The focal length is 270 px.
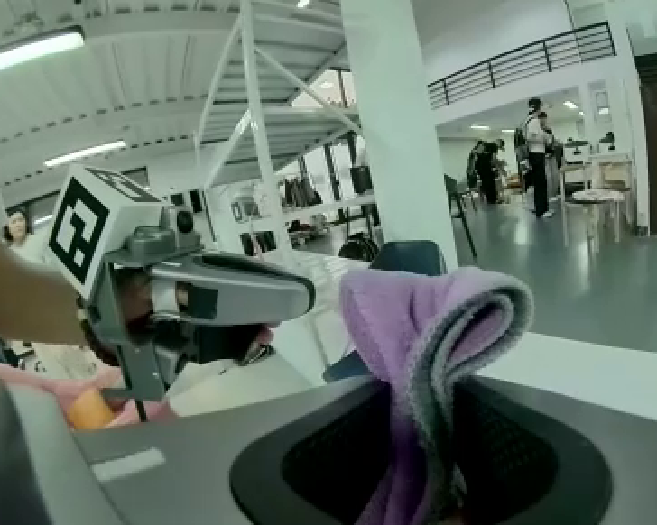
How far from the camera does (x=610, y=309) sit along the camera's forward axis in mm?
873

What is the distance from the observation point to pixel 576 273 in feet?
4.274

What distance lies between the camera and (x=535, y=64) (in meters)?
3.798

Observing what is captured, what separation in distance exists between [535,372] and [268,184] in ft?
3.278

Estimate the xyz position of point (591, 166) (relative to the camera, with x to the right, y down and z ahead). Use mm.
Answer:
(2491, -946, 1727)

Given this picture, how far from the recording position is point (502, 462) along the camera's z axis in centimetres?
6.3

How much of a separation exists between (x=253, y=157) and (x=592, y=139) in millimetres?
5795

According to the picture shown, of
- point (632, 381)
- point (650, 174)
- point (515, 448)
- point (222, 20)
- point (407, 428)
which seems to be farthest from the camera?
point (222, 20)

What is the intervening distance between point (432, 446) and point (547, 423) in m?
0.051

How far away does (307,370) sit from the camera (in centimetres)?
157.1

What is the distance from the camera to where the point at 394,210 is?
1.129m

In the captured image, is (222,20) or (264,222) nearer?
(264,222)

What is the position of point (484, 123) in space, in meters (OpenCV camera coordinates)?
(3.533, -3.379, 5.237)

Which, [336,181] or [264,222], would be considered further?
[336,181]

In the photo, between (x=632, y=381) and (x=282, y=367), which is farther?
(x=282, y=367)

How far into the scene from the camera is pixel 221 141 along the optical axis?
256.2cm

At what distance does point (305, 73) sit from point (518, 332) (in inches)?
74.07

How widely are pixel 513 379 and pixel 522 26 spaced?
730.7 cm

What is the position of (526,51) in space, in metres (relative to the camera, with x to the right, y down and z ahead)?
(3.960, -4.745, 3.861)

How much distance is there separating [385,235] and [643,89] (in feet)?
7.895

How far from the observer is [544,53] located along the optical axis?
3.586m

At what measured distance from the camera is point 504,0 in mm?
3647

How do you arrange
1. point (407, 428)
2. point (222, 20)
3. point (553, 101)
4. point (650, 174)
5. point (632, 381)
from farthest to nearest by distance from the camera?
point (553, 101) → point (222, 20) → point (650, 174) → point (632, 381) → point (407, 428)
